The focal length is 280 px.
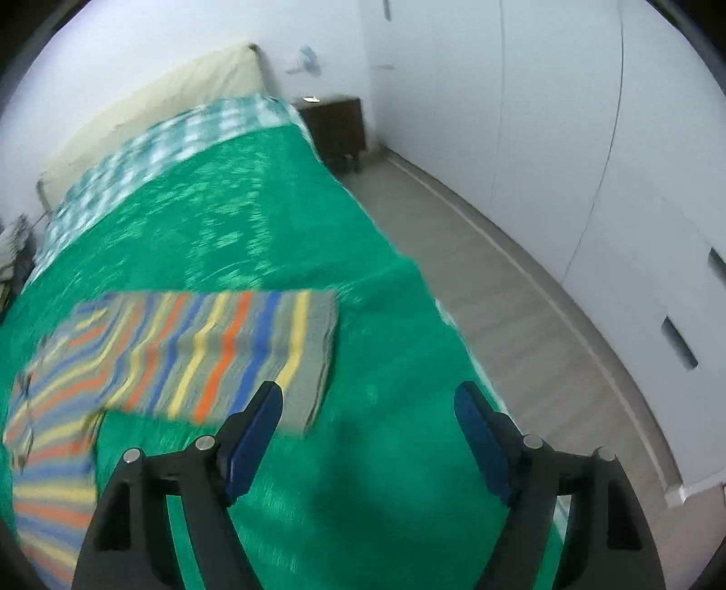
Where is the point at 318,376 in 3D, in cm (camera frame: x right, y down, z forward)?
(-3.1, 4.1, 17.3)

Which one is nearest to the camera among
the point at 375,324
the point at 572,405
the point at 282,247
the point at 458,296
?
the point at 375,324

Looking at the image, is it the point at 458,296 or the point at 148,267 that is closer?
the point at 148,267

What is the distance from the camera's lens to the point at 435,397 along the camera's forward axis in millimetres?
156

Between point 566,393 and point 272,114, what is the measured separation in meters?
1.384

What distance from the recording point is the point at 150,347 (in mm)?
196

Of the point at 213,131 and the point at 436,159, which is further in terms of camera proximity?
the point at 436,159

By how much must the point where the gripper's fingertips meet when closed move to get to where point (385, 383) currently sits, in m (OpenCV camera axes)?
(0.010, 0.006, 0.035)

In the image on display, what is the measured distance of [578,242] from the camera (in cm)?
56.1

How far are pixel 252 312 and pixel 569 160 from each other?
74.1 cm

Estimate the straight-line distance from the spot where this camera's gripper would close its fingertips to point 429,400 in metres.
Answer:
0.047

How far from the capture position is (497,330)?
71.2 centimetres

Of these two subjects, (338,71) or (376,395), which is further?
(338,71)

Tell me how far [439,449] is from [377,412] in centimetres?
4.2

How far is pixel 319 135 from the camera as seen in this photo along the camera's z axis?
3.744 ft

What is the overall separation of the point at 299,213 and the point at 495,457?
0.984 feet

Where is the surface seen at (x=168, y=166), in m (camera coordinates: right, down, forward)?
(-0.693, -0.505, 0.699)

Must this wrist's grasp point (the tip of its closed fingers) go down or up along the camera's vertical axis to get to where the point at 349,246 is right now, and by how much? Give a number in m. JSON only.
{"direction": "up", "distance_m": 0.095}

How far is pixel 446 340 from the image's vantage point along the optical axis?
0.176 meters

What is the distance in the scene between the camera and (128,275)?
0.952 feet

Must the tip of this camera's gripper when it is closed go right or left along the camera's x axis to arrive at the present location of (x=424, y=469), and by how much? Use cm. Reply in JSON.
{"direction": "right", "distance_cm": 3.0}

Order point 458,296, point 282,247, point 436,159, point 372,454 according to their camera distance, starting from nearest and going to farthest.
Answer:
point 372,454 < point 282,247 < point 458,296 < point 436,159

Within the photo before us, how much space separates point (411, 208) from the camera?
43.87 inches

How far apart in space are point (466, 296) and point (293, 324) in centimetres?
69.3

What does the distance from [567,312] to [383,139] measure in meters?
1.308

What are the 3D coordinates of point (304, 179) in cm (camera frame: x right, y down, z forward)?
(-9.0, -19.0, 36.7)

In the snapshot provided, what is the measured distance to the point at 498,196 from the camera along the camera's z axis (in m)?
0.803
